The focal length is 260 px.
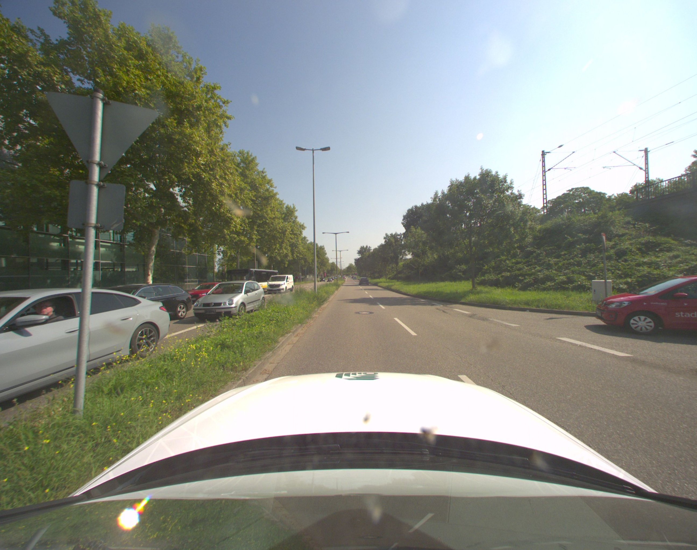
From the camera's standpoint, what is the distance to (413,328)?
766 cm

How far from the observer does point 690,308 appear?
606 cm

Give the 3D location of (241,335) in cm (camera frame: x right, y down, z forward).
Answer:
(-228, 125, 533)

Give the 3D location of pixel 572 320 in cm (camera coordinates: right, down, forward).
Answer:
(724, 155, 863)

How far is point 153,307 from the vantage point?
18.7 feet

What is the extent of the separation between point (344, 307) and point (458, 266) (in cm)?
1900

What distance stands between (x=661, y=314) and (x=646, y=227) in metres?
15.1

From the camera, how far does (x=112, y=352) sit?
14.4 feet

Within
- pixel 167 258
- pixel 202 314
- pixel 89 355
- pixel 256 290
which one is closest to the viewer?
pixel 89 355

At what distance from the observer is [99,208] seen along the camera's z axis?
15.7 m

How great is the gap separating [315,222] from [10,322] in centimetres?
1512

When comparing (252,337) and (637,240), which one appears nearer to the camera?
(252,337)

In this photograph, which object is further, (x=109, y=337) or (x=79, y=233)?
(x=79, y=233)

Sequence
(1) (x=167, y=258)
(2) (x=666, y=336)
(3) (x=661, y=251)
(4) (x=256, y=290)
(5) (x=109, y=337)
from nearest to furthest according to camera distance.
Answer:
(5) (x=109, y=337) < (2) (x=666, y=336) < (4) (x=256, y=290) < (3) (x=661, y=251) < (1) (x=167, y=258)

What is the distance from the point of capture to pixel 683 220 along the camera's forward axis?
17.1 metres

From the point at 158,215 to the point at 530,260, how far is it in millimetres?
27189

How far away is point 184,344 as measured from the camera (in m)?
5.09

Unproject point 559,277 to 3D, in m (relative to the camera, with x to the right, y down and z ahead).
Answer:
(11.97, 0.20, 15.12)

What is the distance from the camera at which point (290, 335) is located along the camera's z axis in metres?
6.23

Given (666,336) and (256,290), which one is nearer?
(666,336)

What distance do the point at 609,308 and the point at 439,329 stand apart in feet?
14.8

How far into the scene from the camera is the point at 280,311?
837 cm

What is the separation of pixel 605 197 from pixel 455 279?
1740 inches
